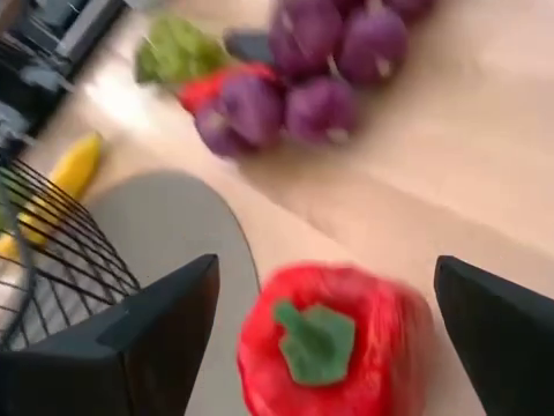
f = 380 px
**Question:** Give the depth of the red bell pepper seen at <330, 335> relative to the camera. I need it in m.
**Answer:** The red bell pepper seen at <330, 335> sits about 0.135 metres away.

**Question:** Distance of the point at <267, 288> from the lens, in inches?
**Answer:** Close to 6.2 inches.

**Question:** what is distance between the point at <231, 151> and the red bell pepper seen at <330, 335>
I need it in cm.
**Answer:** Estimated: 19.0 centimetres.

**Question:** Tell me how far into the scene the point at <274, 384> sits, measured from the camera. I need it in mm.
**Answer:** Close to 138 millimetres.

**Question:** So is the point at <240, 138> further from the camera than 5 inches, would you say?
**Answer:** Yes

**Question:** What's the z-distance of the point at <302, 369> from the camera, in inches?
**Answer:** The depth is 5.2 inches.

